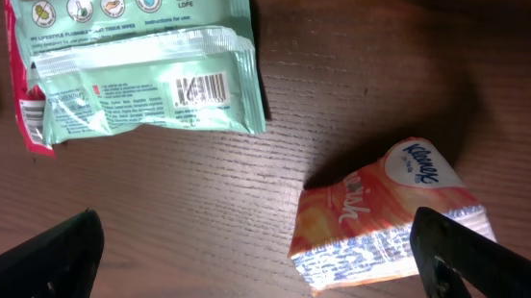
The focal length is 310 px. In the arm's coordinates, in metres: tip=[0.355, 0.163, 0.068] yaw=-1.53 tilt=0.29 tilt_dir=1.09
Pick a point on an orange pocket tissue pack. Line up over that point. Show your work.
Orange pocket tissue pack: pixel (351, 251)
Where the gripper would land: (288, 148)
Gap right in the image ≈ 0.032 m
Gap up in the image ≈ -0.019 m
Image right, in the arm's axes = (cos(yaw), sin(yaw)) = (cos(-1.53), sin(-1.53)) = (0.041, -0.999)
Image up, in the arm's axes = (-sin(yaw), cos(yaw)) = (0.999, 0.041)
Move = gap right · image right + gap up · image up = 0.032 · (0.041, -0.999) + (-0.019) · (0.999, 0.041) = (-0.018, -0.033) m
Goal = tip + move = (0.355, 0.163) + (-0.018, -0.033) = (0.337, 0.130) m
Distance to move = √((-0.018)² + (-0.033)²) = 0.038 m
Lined up before the move (within 0.02 m)? 0.038 ≥ 0.02, so no
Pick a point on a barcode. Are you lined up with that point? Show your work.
Barcode: pixel (199, 90)
Where the gripper would land: (288, 148)
Gap right in the image ≈ -0.043 m
Gap up in the image ≈ 0.033 m
Image right, in the arm's axes = (cos(yaw), sin(yaw)) = (cos(-1.53), sin(-1.53)) = (0.041, -0.999)
Image up, in the arm's axes = (-sin(yaw), cos(yaw)) = (0.999, 0.041)
Move = gap right · image right + gap up · image up = -0.043 · (0.041, -0.999) + 0.033 · (0.999, 0.041) = (0.031, 0.044) m
Goal = tip + move = (0.355, 0.163) + (0.031, 0.044) = (0.386, 0.207) m
Distance to move = √(0.031² + 0.044²) = 0.054 m
Lined up (within 0.02 m)? 0.054 ≥ 0.02, so no
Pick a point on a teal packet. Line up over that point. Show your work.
Teal packet: pixel (171, 80)
Where the gripper would land: (288, 148)
Gap right in the image ≈ -0.057 m
Gap up in the image ≈ 0.037 m
Image right, in the arm's axes = (cos(yaw), sin(yaw)) = (cos(-1.53), sin(-1.53)) = (0.041, -0.999)
Image up, in the arm's axes = (-sin(yaw), cos(yaw)) = (0.999, 0.041)
Move = gap right · image right + gap up · image up = -0.057 · (0.041, -0.999) + 0.037 · (0.999, 0.041) = (0.035, 0.058) m
Goal = tip + move = (0.355, 0.163) + (0.035, 0.058) = (0.390, 0.221) m
Distance to move = √(0.035² + 0.058²) = 0.068 m
Lined up before the move (within 0.02 m)? 0.068 ≥ 0.02, so no
